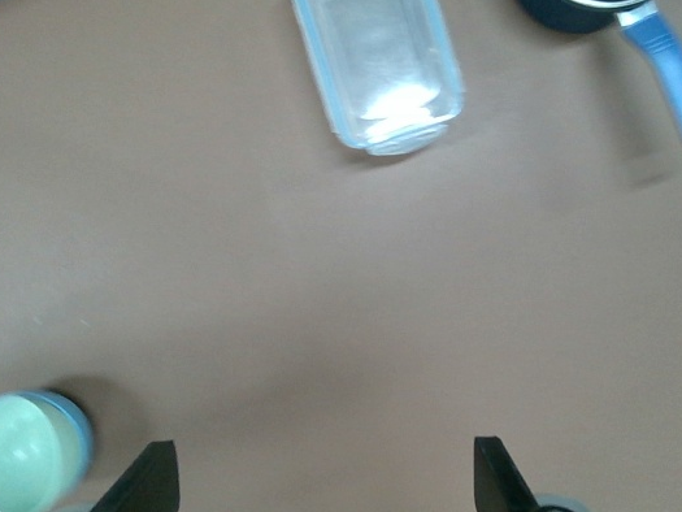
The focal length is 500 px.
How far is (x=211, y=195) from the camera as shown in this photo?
23.70 inches

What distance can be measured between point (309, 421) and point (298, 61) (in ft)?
1.403

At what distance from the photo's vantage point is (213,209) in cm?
60.3

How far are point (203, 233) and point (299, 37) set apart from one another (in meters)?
0.254

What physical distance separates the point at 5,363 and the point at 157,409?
19.9 cm

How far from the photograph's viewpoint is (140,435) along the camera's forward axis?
629mm

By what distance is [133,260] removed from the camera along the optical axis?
0.614 meters

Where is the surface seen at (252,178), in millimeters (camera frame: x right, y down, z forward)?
(-103, -91, 598)

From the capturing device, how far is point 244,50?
0.587 meters

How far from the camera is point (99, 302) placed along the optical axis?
620 millimetres

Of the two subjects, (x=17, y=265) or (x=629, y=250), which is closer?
(x=629, y=250)

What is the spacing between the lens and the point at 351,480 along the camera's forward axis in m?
0.613

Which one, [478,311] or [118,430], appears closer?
[478,311]

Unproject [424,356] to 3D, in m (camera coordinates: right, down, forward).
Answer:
(0.100, 0.121, 0.598)

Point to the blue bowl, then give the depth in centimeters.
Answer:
[73, 411], 59.1 centimeters

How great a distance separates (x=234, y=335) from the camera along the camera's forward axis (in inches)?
24.09

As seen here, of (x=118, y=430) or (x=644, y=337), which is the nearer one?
(x=644, y=337)

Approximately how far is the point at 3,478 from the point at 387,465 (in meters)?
0.450

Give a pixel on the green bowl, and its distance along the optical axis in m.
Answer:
[18, 455], 0.594 m
